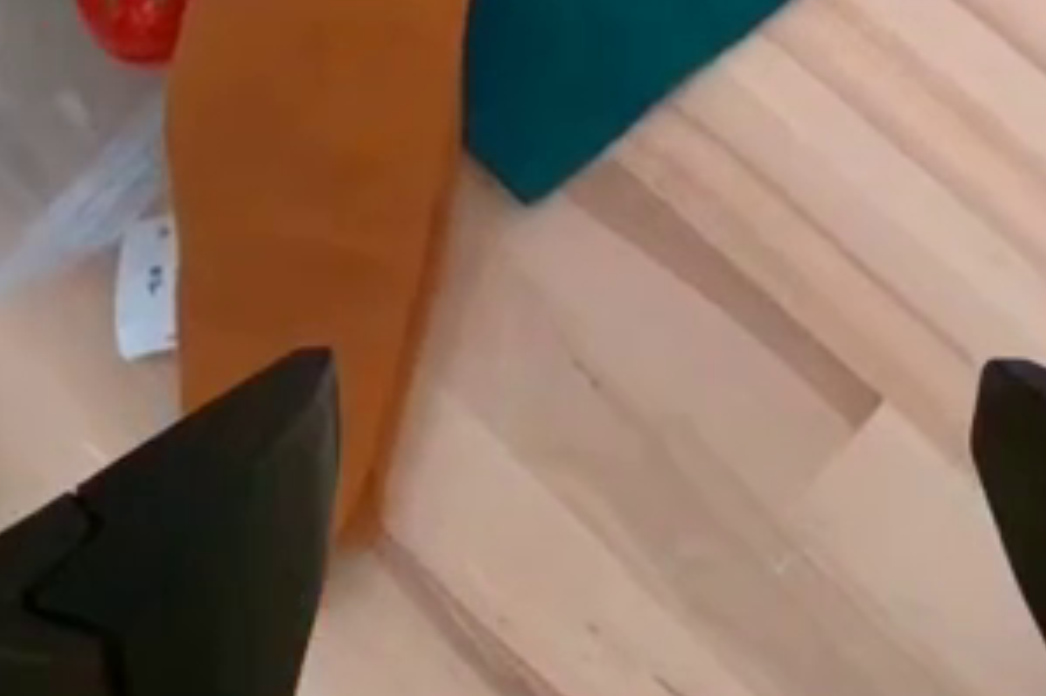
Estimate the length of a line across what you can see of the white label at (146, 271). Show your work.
Physical span ≈ 4.7 cm
Opposite edges: (146, 218), (146, 354)
Span in the image = 354 - 218 = 136 px
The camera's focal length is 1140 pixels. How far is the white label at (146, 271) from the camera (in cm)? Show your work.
Depth = focal length · physical span / span in the image = 1140 · 4.7 / 136 = 39.4 cm
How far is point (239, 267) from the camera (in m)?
0.327
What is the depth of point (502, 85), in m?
0.384
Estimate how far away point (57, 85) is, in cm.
40.6
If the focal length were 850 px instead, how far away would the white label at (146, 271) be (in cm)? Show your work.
Depth = focal length · physical span / span in the image = 850 · 4.7 / 136 = 29.4 cm
